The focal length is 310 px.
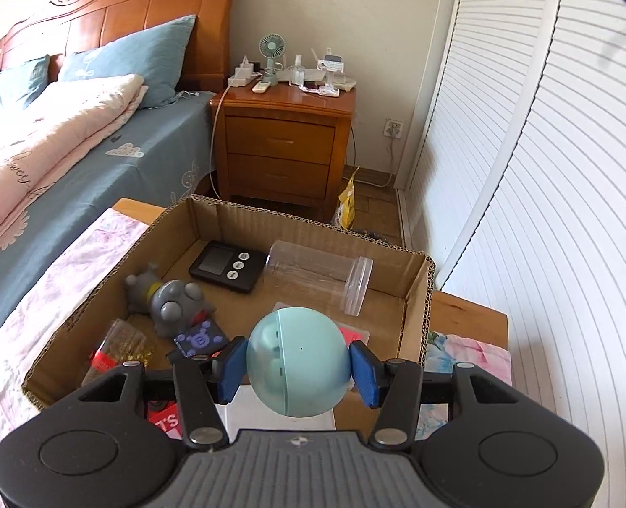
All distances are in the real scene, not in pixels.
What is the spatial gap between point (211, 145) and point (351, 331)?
0.990 metres

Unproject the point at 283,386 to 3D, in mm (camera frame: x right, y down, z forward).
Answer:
(-12, 52, 116)

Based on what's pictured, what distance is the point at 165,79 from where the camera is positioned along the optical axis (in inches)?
34.82

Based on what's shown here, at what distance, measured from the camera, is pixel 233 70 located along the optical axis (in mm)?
1088

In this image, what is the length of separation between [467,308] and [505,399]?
287 millimetres

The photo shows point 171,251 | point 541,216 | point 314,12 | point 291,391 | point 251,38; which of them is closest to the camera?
point 291,391

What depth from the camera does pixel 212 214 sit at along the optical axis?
308 millimetres

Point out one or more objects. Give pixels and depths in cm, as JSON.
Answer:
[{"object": "white louvred doors", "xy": [562, 195], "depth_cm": 33.7}, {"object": "nightstand", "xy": [283, 99], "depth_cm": 94.0}]

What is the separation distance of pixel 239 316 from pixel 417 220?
3.457ft

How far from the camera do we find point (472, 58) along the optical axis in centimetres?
72.0

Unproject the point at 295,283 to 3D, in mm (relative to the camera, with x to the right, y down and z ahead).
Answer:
(-16, 28, 291)

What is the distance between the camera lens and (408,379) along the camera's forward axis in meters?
0.081

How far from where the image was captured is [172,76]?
90.5 centimetres

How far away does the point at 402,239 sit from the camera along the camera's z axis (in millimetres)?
1266

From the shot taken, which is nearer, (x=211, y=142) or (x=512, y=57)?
(x=512, y=57)

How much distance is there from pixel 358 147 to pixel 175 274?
4.171 ft

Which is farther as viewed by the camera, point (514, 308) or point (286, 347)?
point (514, 308)

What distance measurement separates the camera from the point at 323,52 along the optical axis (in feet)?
3.629
